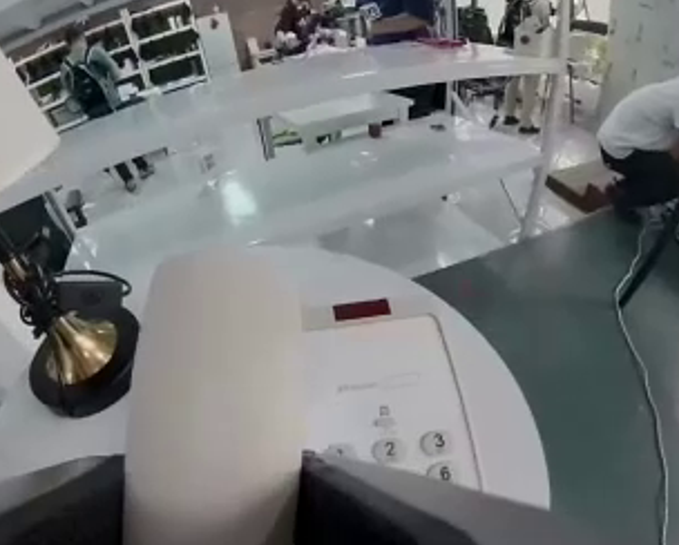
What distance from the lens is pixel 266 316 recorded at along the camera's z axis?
0.11 meters

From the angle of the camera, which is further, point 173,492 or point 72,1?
point 72,1

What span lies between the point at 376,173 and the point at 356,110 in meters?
0.45

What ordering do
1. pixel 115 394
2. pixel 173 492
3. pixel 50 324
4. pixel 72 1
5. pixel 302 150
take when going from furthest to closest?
pixel 302 150
pixel 72 1
pixel 115 394
pixel 50 324
pixel 173 492

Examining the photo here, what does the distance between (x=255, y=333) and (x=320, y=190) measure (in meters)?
1.17

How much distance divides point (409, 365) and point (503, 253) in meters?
1.49

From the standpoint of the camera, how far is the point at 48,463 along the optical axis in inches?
7.23

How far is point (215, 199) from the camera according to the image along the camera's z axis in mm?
1249

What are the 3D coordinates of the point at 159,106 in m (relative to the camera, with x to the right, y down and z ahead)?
(-0.551, -0.570, 0.947)

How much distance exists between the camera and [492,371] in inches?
11.22

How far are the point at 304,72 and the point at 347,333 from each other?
102.3 cm

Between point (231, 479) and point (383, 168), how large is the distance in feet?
4.37

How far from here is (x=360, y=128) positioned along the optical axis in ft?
5.53

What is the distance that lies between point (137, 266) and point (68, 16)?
0.96m

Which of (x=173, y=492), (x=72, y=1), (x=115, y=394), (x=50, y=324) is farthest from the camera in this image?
(x=72, y=1)

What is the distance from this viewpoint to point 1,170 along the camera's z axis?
113 millimetres

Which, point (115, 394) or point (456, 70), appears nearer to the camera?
point (115, 394)

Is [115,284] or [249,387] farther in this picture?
[115,284]

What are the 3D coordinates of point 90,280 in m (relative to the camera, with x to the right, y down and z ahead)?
(-0.208, 0.004, 0.233)

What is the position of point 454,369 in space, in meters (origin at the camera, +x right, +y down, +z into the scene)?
(0.077, 0.061, 0.225)

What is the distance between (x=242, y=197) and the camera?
124.1 centimetres

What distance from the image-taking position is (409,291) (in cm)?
35.4

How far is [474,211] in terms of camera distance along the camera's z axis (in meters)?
2.02
